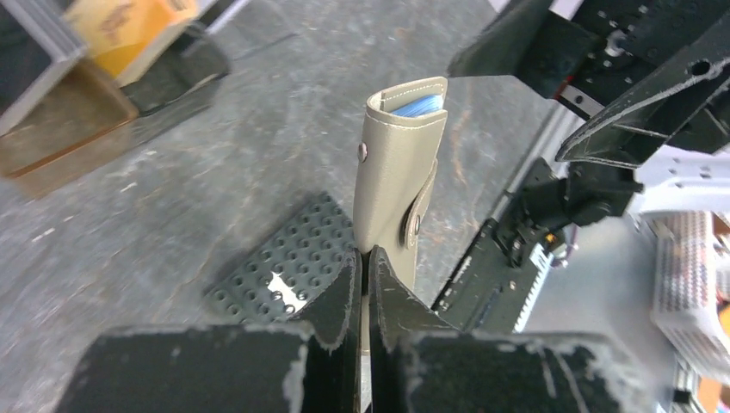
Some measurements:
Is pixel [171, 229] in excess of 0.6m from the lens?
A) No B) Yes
A

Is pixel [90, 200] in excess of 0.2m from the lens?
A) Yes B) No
A

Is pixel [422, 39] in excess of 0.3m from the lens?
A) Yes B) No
A

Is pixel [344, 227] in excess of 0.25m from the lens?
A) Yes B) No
A

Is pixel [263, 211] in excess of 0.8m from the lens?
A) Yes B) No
B

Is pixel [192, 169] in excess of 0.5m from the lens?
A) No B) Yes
A

